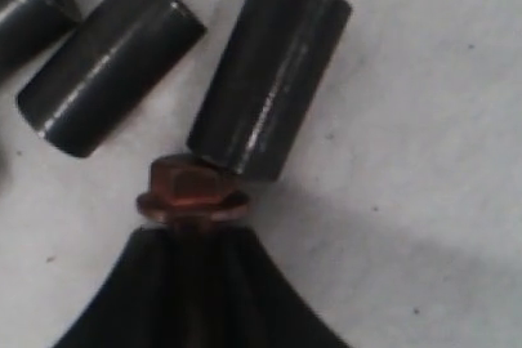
Question: What width must the gripper clear to close on the bolt, in m?
Answer: 0.012 m

Question: Depth of the white worktop from the viewer, in m?
Answer: 0.115 m

Question: How long do you think the bolt is, in m?
Answer: 0.016 m

Question: How far away from the viewer does the bolt sit, in m?
Answer: 0.106 m

